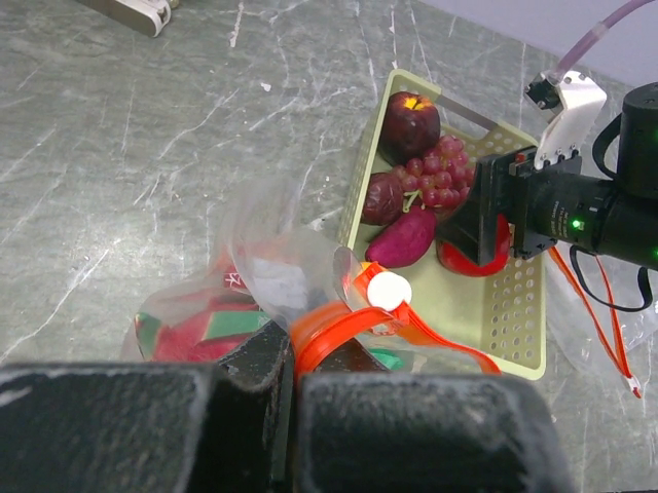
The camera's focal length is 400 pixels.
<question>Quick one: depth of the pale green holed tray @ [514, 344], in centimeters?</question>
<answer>39.5</answer>
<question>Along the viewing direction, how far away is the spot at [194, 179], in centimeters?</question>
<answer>40.1</answer>
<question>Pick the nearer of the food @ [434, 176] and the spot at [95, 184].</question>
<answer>spot at [95, 184]</answer>
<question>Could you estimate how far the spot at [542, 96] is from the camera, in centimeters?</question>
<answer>31.5</answer>
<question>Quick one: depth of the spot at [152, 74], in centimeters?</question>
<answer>42.8</answer>
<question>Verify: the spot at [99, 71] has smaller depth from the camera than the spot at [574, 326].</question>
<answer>Yes.</answer>
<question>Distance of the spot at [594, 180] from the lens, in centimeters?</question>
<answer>30.7</answer>
